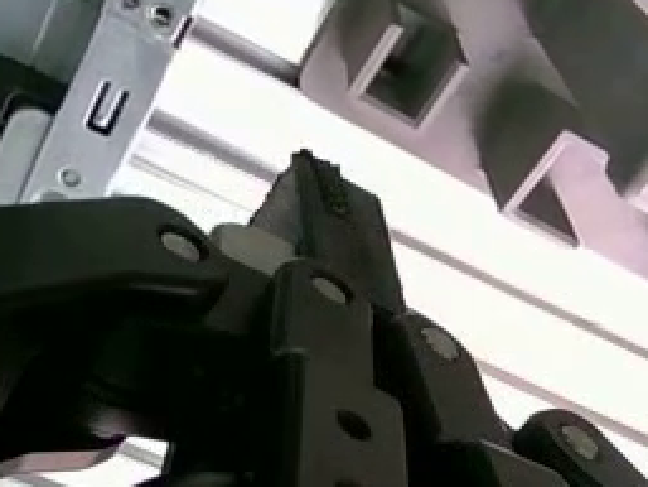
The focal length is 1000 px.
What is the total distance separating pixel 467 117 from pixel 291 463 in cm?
31.0

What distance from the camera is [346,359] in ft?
0.346

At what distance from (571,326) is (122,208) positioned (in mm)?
349

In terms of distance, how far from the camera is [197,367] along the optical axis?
0.109 meters

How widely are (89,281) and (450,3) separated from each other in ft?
0.929

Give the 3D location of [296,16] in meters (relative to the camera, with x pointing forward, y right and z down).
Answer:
(0.366, -0.011, -0.082)

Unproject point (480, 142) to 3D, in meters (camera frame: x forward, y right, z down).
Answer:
(0.387, 0.059, -0.038)

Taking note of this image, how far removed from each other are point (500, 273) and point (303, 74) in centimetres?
12.1

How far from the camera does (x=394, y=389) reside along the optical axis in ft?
0.386

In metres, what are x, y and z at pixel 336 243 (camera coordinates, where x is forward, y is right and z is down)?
(0.138, 0.002, 0.000)

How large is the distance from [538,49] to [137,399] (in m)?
0.292

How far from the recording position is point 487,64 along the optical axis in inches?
14.61

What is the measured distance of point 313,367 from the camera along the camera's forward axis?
0.098 metres

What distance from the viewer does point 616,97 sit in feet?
0.908

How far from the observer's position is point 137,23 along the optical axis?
191 millimetres

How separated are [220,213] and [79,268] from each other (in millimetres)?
305

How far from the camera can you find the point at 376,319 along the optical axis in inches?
4.98

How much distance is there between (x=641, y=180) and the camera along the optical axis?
24.0cm
